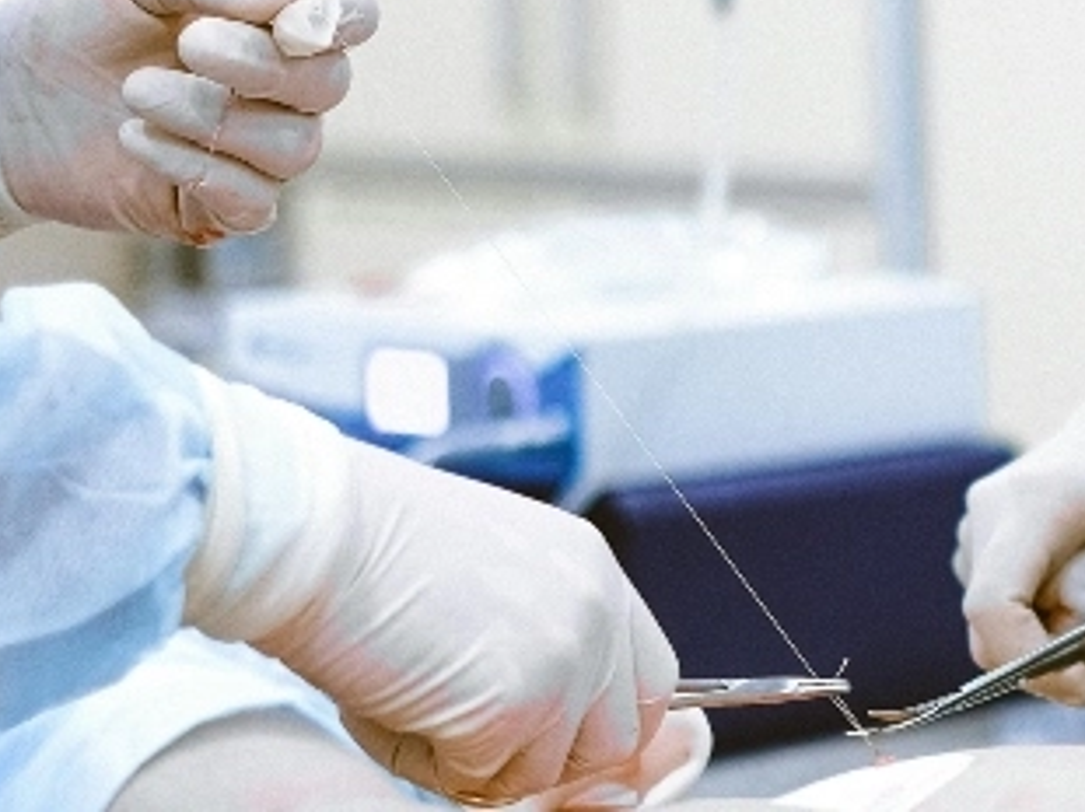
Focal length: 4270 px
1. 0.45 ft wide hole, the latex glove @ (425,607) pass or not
yes
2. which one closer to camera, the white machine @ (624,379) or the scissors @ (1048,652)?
the scissors
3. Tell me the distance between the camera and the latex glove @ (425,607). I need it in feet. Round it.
5 ft
